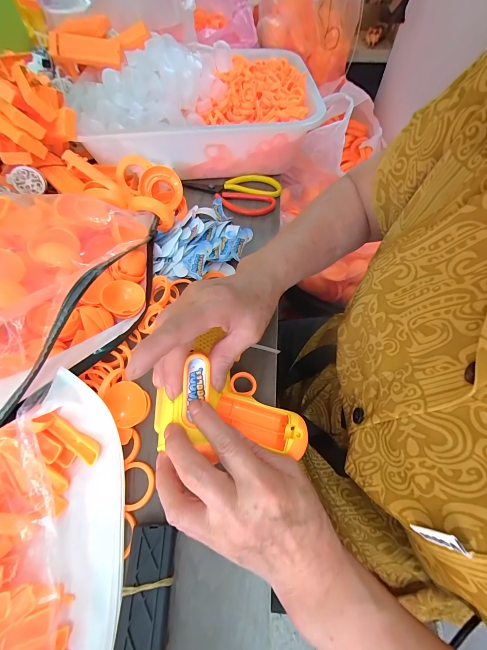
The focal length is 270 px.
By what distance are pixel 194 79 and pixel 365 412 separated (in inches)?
21.22

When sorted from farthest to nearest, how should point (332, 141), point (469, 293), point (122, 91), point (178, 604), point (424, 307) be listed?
point (332, 141)
point (122, 91)
point (178, 604)
point (424, 307)
point (469, 293)

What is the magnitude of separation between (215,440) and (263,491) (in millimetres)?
41

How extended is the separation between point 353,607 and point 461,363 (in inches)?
6.11

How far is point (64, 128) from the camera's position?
0.33 m

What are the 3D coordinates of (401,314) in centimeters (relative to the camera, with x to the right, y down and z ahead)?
(10.5, -0.7, 17.9)

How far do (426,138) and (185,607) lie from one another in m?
0.39

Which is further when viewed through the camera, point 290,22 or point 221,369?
point 290,22

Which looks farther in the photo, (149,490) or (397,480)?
(149,490)

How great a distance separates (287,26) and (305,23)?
0.151 feet

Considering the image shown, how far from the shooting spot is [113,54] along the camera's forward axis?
0.43 m

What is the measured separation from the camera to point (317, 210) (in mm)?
286

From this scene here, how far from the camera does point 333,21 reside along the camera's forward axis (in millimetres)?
612

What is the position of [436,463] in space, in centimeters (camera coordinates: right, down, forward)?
(10.3, 7.4, 14.4)

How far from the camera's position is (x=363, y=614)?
157mm

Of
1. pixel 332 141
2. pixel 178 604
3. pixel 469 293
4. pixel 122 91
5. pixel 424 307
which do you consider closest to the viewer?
pixel 469 293

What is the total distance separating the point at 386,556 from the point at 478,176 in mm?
319

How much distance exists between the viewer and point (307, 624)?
161 mm

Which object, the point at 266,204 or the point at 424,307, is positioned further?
the point at 266,204

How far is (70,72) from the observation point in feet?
1.45

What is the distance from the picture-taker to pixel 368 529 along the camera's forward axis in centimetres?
25.7

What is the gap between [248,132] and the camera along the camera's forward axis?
35.8cm

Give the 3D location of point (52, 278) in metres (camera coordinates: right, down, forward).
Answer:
(-0.214, -0.052, 0.301)
